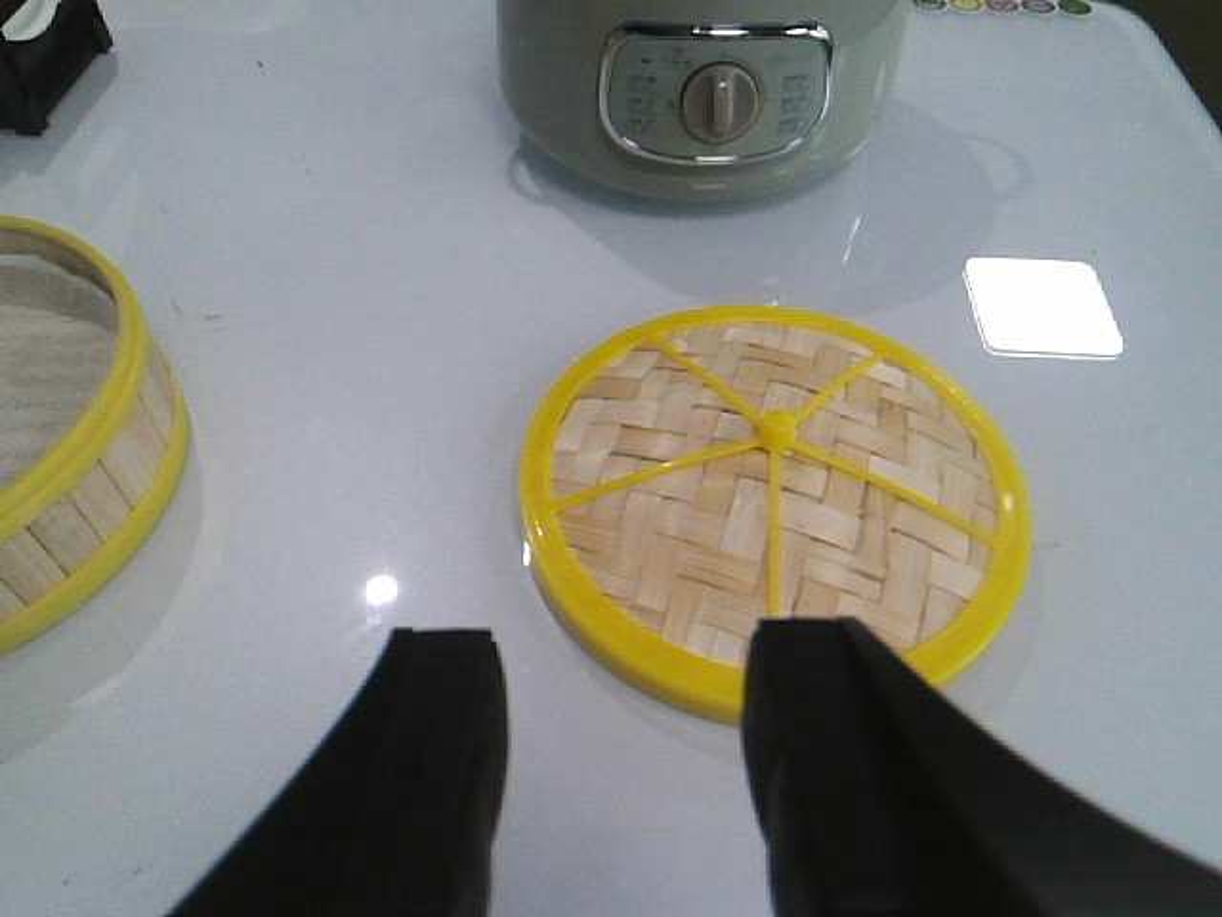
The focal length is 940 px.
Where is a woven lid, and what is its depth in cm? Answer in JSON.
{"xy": [736, 467], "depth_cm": 39.0}
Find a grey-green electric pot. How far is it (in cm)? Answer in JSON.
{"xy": [680, 100], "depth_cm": 48.1}
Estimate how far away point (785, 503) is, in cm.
37.9
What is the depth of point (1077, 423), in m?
0.458
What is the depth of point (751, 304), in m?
0.511
